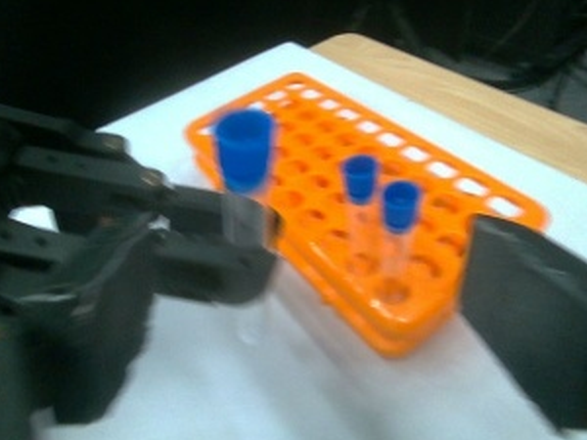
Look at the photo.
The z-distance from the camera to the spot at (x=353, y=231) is 21 centimeters.
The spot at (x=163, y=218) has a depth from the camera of 15 centimeters.
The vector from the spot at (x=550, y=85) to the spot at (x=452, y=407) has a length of 160 centimeters.
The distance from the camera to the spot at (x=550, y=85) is 150 centimeters.
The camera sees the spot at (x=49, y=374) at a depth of 6 centimeters.
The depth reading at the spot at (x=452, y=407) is 23 centimeters.
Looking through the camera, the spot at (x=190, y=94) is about 48 centimeters away.
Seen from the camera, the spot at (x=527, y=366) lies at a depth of 8 centimeters.
